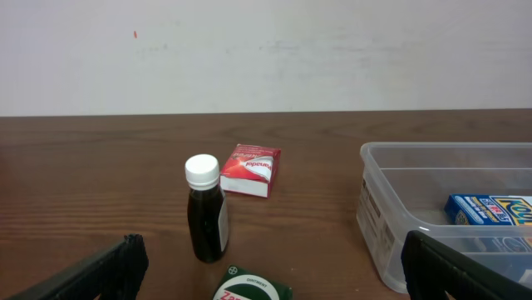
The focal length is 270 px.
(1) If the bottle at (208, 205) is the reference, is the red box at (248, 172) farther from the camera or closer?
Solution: Farther.
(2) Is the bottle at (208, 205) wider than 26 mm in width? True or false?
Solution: True.
